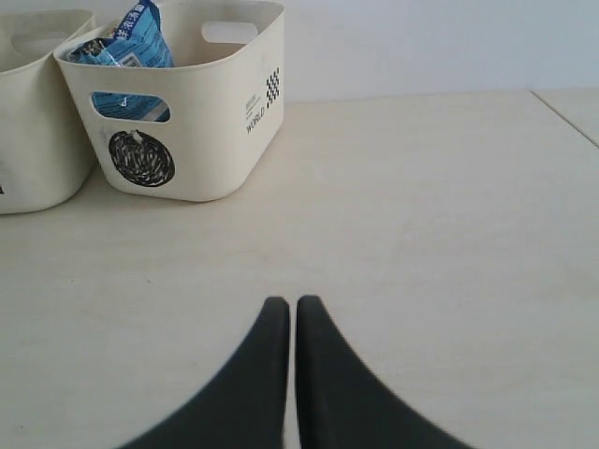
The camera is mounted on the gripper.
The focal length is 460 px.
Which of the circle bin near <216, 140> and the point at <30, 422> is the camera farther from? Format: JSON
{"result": "circle bin near <216, 140>"}

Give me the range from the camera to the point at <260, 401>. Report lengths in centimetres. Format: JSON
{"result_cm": 7.1}

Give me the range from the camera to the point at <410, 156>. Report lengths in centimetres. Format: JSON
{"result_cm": 53.7}

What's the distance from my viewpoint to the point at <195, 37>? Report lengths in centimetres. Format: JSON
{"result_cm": 60.6}

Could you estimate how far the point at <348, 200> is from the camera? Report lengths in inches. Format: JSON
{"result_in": 18.4}

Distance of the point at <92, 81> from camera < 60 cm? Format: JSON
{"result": true}

